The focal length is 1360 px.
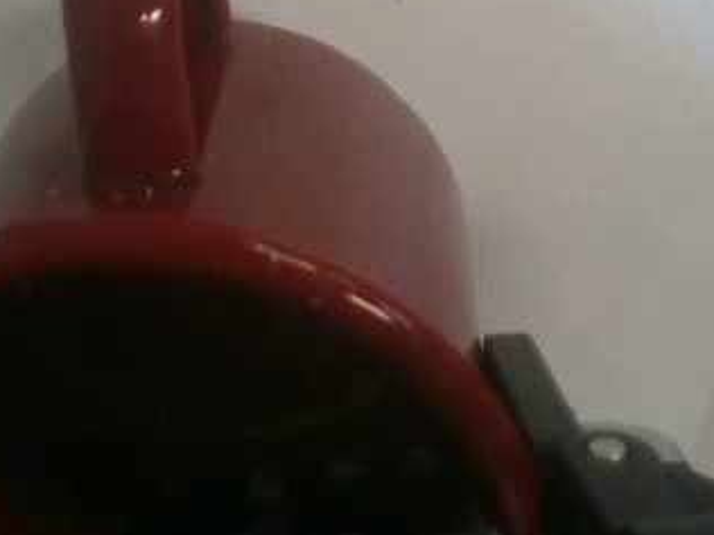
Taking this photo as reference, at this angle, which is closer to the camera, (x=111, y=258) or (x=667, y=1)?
(x=111, y=258)

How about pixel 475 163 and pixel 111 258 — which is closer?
pixel 111 258

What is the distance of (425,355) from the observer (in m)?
0.14

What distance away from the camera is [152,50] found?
0.13 meters

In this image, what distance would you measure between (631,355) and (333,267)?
18.4cm

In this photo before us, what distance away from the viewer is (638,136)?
0.28m

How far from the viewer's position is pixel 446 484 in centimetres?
14.5

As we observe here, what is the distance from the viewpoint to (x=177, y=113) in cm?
13.4

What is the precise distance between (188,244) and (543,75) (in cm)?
16.3

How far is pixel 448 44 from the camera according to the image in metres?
0.27

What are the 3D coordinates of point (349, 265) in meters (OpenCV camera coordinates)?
(-0.001, 0.000, 0.135)

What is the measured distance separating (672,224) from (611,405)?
0.143 ft

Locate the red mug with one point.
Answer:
(184, 328)

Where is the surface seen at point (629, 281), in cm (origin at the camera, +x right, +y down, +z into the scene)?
(5.7, 0.3, 29.7)

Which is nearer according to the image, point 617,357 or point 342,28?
point 342,28

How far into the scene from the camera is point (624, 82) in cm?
27.9

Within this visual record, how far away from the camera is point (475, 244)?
29.0cm
